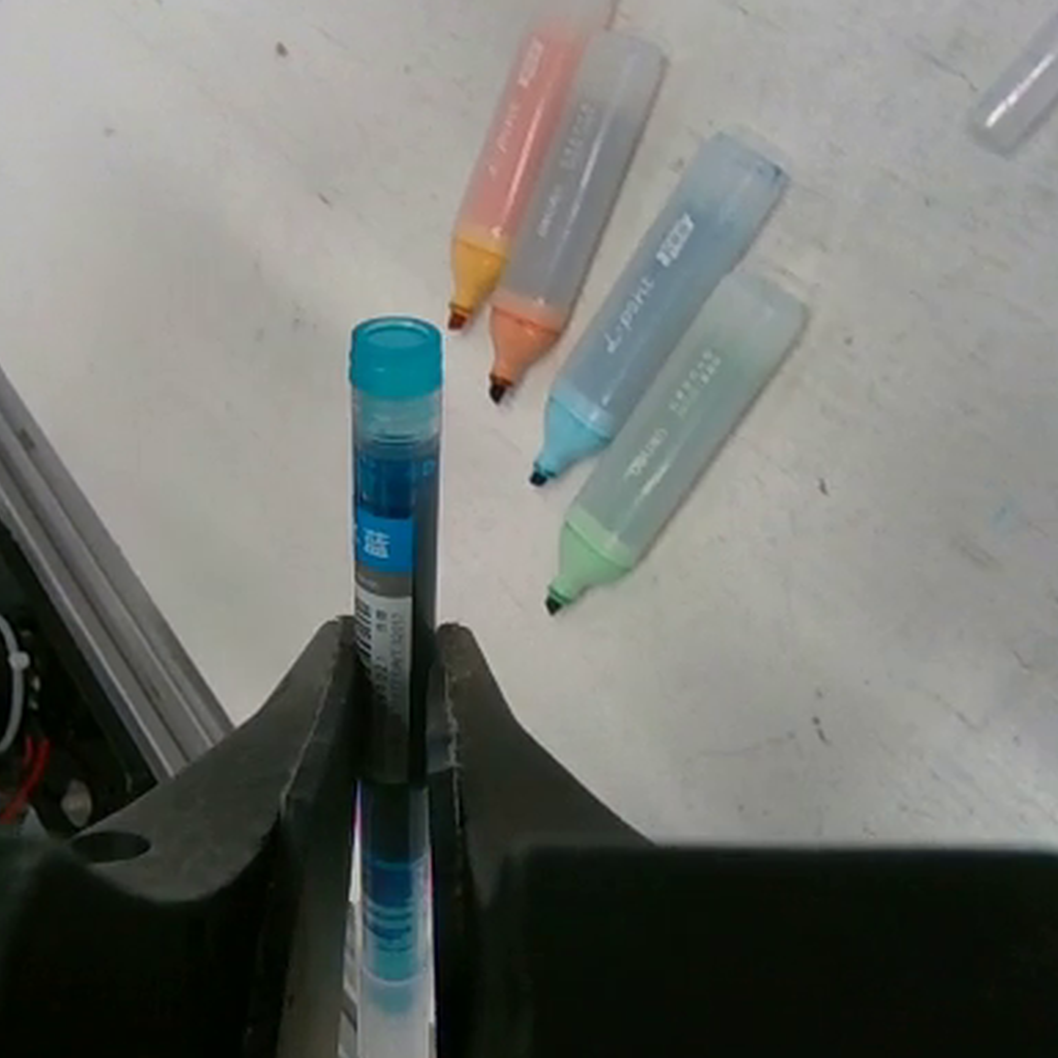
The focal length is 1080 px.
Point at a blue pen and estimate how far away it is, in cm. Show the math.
Position in the image: (710, 221)
Edges: (545, 482), (753, 152)
Size in the image = sqrt((753 - 545)^2 + (482 - 152)^2) = 390 px
Physical size: about 9.9 cm
Distance = focal length * physical size / size in the image = 1080 * 9.9 / 390 = 27.4 cm
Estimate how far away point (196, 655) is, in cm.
41.9
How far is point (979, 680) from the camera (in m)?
0.23
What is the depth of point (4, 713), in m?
0.47
